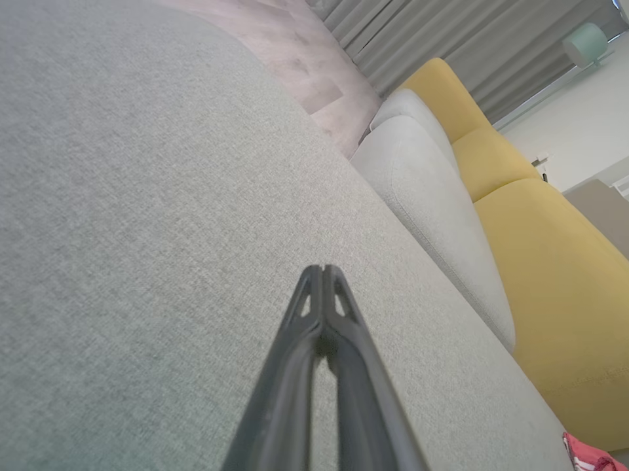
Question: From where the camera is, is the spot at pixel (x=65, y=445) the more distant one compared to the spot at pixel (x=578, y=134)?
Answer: No

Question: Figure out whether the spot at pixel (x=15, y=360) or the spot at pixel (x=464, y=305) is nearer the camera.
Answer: The spot at pixel (x=15, y=360)

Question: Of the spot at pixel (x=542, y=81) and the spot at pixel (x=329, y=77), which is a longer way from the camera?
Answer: The spot at pixel (x=542, y=81)

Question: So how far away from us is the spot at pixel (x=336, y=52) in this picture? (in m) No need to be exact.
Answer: 2.9 meters

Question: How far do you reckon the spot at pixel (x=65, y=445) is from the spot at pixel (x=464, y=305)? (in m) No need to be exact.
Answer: 0.5 meters

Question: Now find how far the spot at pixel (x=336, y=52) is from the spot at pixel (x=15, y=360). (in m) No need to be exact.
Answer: 3.2 meters

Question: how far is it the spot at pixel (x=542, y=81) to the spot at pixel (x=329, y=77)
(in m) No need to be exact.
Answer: 2.2 meters

